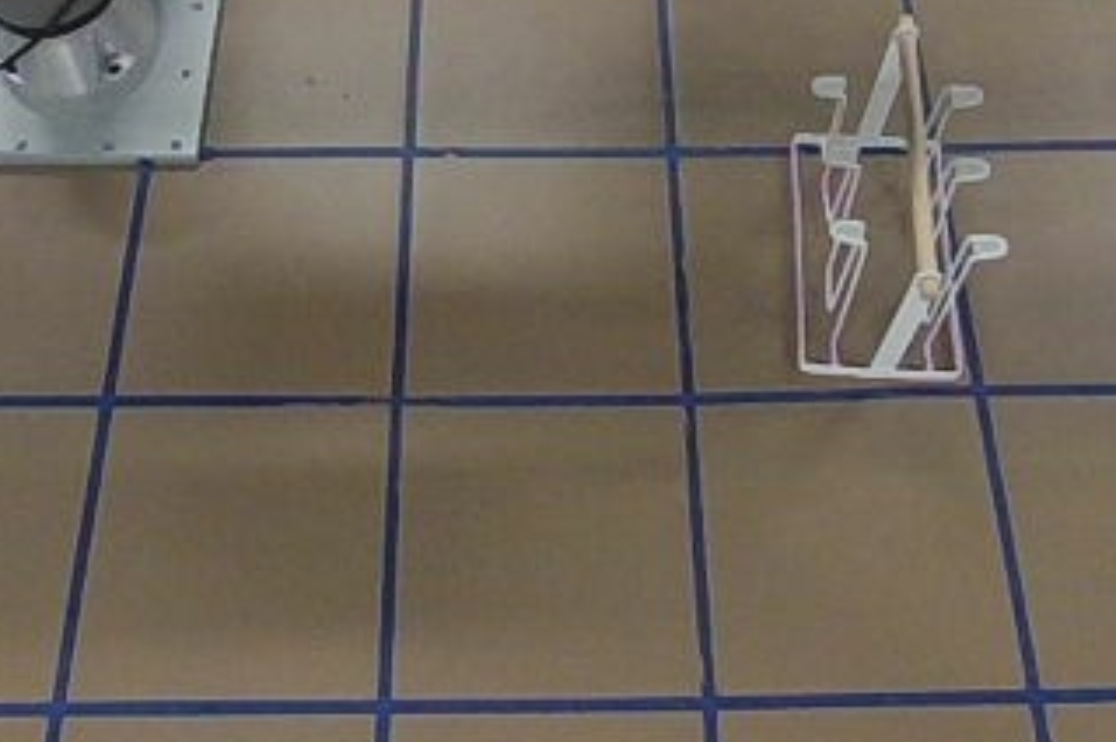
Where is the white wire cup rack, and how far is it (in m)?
(879, 264), 1.117 m
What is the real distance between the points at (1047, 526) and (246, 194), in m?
0.72
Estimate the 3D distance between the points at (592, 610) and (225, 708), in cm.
28.0
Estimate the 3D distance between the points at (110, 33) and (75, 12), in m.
0.05
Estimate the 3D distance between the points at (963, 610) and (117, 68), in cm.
85.3
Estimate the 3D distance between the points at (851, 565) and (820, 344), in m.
0.18
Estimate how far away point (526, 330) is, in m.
1.09
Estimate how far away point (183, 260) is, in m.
1.13
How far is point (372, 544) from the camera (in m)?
1.00
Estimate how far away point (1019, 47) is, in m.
1.23
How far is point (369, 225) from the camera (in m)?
1.14
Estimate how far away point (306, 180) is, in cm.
116.5
